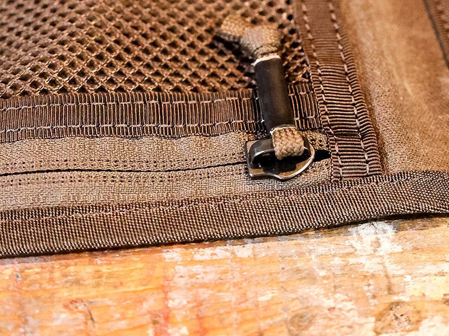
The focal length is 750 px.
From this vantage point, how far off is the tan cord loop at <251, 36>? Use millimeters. Roughly 157 mm.
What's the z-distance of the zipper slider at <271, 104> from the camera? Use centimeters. Roughly 15.0 cm.
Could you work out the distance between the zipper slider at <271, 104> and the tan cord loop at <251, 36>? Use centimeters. Roughly 1.6 cm.
